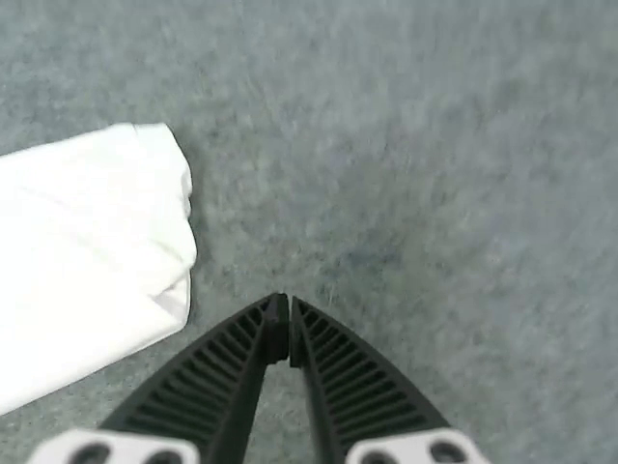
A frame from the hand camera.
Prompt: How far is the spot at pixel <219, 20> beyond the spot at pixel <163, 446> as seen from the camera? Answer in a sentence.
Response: Measured from the camera, the spot at pixel <219, 20> sits behind the spot at pixel <163, 446> by 9.3in.

